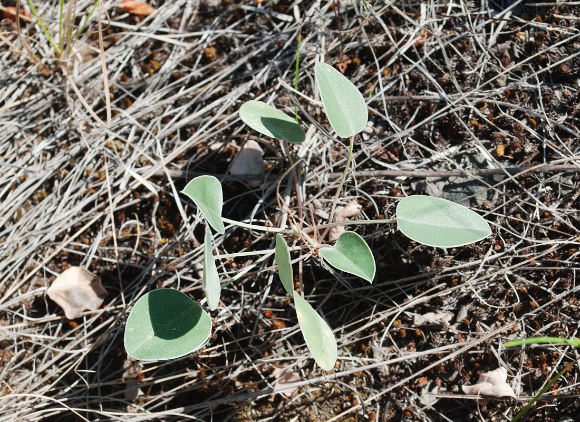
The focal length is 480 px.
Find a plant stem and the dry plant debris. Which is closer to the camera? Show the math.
Plant stem: at (341, 182), depth ≈ 19.6 cm
Dry plant debris: at (77, 291), depth ≈ 22.3 cm
Comparison: 19.6 < 22.3
Answer: plant stem
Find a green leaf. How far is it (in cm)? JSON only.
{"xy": [440, 221], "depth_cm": 17.8}
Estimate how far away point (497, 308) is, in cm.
20.8
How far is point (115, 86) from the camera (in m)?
0.260
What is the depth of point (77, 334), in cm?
22.4
